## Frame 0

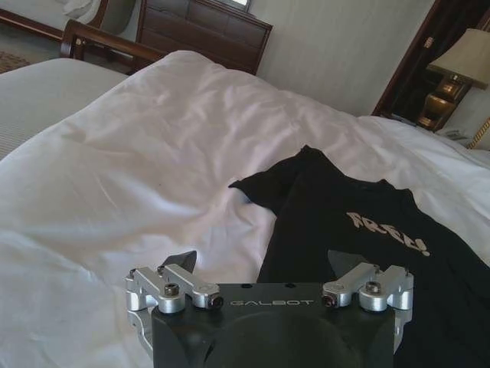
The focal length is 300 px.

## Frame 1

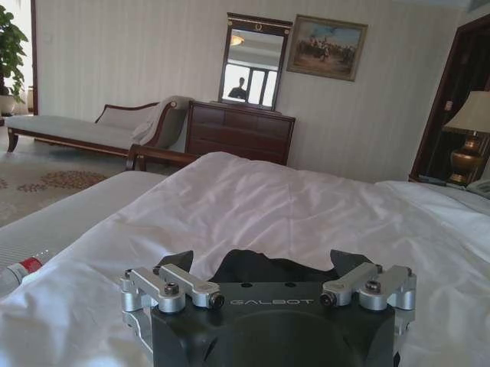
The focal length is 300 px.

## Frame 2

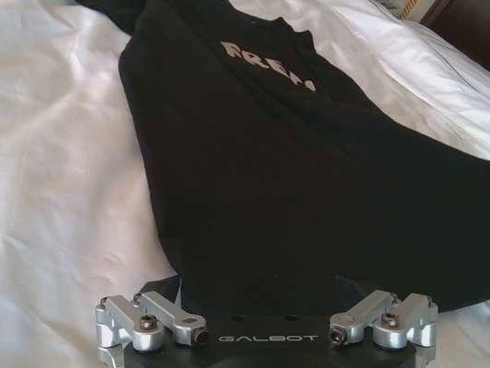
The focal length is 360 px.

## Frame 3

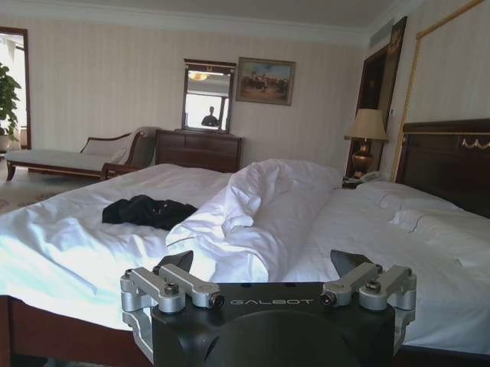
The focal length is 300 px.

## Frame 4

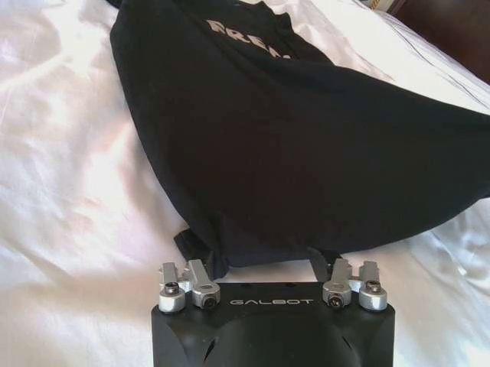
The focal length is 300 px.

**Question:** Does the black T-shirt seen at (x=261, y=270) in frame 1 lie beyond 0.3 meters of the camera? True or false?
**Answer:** True

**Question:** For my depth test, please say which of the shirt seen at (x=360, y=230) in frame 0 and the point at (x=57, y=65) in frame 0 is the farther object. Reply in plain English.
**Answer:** That would be the point at (x=57, y=65) in frame 0.

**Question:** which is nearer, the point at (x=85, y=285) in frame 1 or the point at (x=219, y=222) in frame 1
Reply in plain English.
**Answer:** It looks like the point at (x=85, y=285) in frame 1 is nearer.

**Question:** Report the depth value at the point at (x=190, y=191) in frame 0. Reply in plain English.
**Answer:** The camera is 0.451 meters from the point at (x=190, y=191) in frame 0.

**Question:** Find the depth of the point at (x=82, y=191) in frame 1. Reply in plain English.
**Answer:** 1.361 meters from the camera.

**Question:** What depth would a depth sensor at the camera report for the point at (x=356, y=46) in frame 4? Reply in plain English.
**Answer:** Depth: 0.975 meters.

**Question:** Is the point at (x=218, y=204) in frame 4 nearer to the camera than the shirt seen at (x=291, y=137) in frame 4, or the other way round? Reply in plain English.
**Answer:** Pretty sure it's the point at (x=218, y=204) in frame 4.

